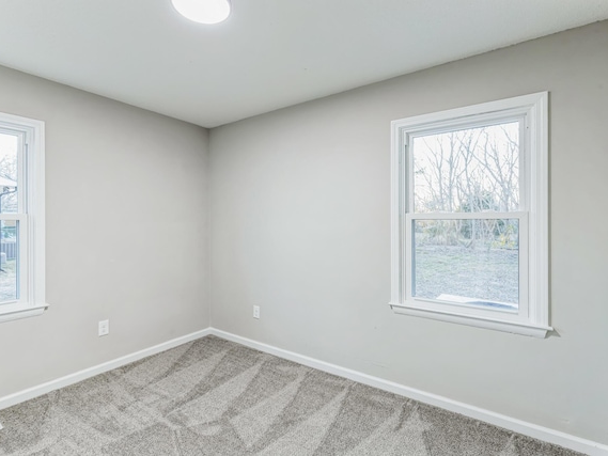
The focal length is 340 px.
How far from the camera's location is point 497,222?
6.99ft

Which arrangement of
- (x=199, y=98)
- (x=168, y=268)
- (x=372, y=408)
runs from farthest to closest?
(x=168, y=268), (x=199, y=98), (x=372, y=408)

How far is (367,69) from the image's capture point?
2.27 meters

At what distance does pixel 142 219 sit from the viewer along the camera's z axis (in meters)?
3.00

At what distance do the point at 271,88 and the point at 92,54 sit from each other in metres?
1.16

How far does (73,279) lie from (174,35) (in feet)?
6.33

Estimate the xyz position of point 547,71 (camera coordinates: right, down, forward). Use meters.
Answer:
(1.36, -0.88, 1.92)

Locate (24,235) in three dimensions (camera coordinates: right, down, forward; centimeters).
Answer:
(-196, 5, 232)

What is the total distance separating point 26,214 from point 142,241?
0.87 meters

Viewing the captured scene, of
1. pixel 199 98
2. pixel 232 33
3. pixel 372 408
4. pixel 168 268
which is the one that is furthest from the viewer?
pixel 168 268

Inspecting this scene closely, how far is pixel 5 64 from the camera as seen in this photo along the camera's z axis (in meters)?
2.13

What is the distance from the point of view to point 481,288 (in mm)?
2200

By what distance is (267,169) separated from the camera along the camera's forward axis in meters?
3.14

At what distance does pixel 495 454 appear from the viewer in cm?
183

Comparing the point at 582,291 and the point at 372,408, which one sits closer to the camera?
the point at 582,291

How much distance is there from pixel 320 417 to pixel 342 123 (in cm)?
210

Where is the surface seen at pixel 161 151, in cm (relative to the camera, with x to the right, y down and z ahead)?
(-134, -73, 315)

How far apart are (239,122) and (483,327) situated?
107 inches

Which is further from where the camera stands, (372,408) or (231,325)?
(231,325)

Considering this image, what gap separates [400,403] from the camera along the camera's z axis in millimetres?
2304

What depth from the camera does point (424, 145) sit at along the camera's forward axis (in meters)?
2.40

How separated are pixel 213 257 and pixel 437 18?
2.86 meters
